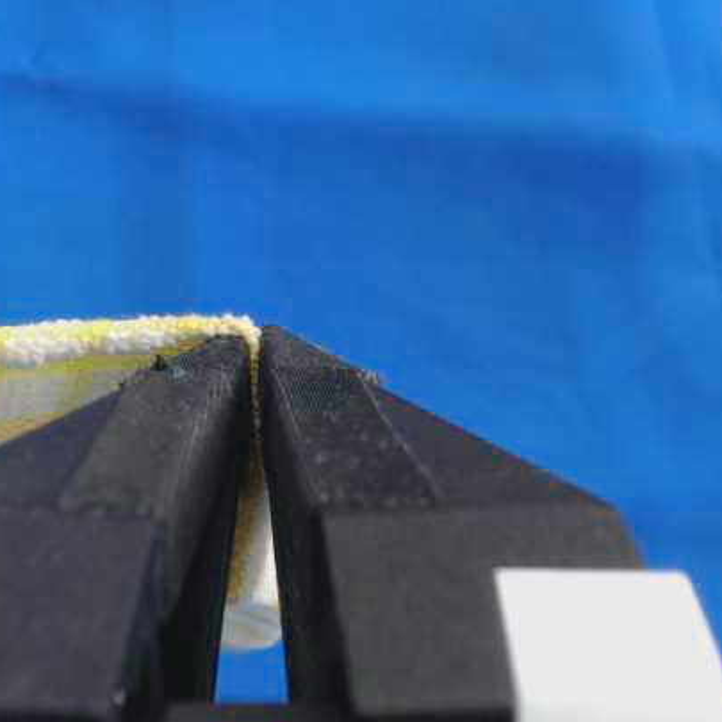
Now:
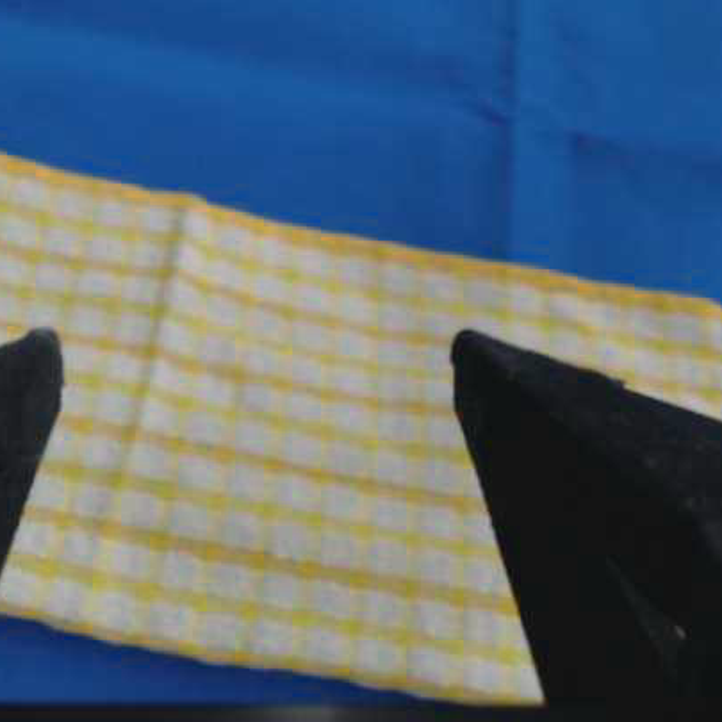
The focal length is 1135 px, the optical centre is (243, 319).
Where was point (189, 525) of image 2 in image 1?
out of view
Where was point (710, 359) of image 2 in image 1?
out of view
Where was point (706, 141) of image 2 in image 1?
hidden
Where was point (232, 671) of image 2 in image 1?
out of view
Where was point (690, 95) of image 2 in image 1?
hidden
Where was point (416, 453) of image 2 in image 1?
out of view
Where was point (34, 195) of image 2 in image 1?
out of view
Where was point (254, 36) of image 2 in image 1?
out of view
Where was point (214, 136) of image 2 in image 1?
out of view
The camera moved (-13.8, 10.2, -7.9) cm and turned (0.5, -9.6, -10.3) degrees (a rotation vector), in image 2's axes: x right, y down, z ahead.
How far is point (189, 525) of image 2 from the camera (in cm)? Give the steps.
In image 1: out of view, so can't triangulate
Depth by eye ≈ 29.8 cm
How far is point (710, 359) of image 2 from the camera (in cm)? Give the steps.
In image 1: out of view, so can't triangulate
Depth by eye ≈ 33.8 cm
